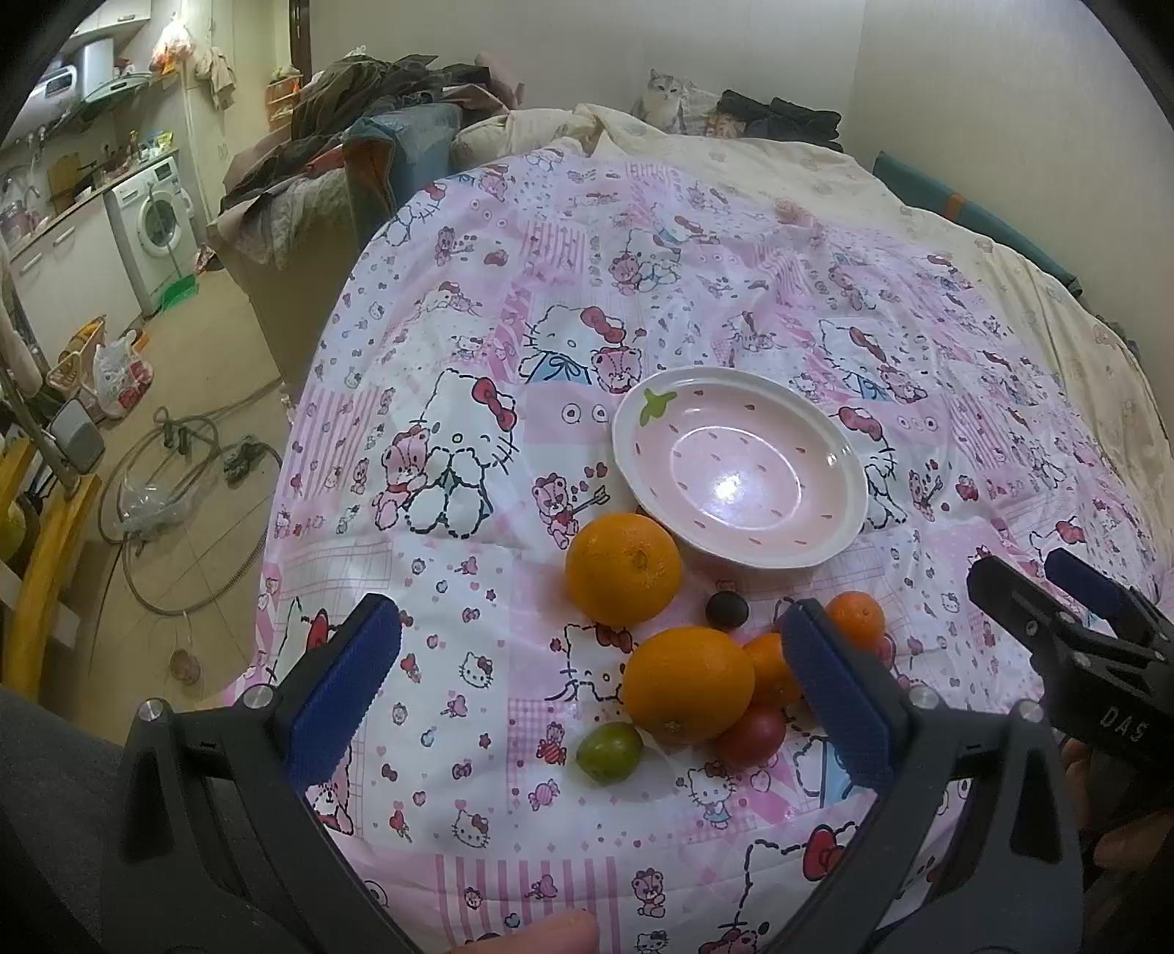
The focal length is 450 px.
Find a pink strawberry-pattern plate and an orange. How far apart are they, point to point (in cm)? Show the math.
Pink strawberry-pattern plate: pixel (735, 461), depth ≈ 34.0 cm
Orange: pixel (621, 571), depth ≈ 22.2 cm
Difference in the image plane ≈ 11.3 cm
Depth difference = 34.0 - 22.2 = 11.8 cm
Total distance = √(difference in the image plane² + depth difference²) = √(11.3² + 11.8²) = 16.3 cm
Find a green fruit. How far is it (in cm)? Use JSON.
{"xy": [609, 753], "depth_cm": 17.6}
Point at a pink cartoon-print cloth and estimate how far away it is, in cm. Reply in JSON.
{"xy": [491, 329], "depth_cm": 38.5}
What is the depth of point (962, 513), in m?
0.316
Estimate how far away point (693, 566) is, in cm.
27.2
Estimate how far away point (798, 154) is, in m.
1.016
